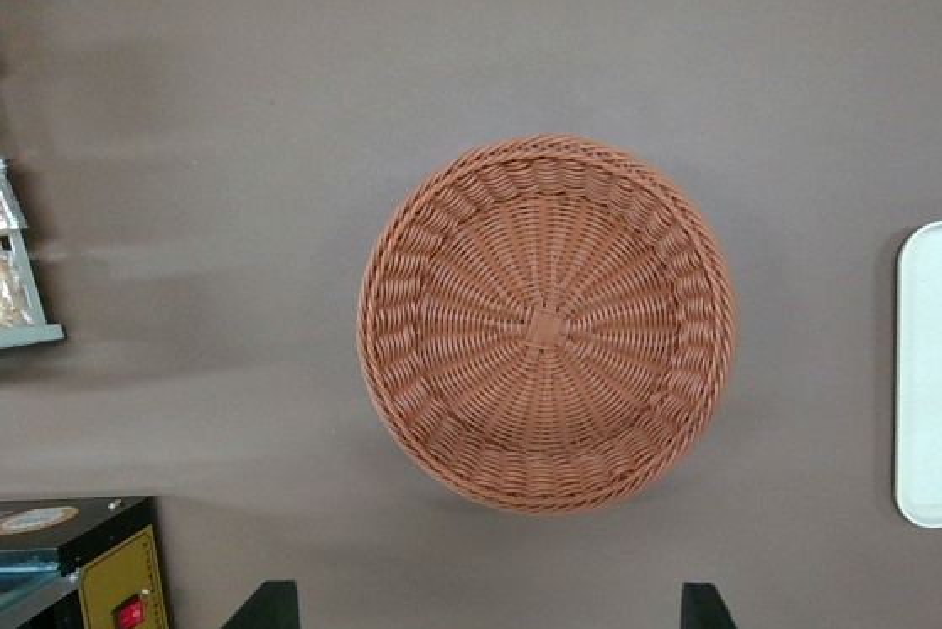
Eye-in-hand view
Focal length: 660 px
[request] Which ways, and how much each, should the gripper shift so its fingertips land on the empty basket seen at (x=543, y=322) in cm?
[reply] right by 1.4cm, up by 3.8cm, forward by 39.5cm
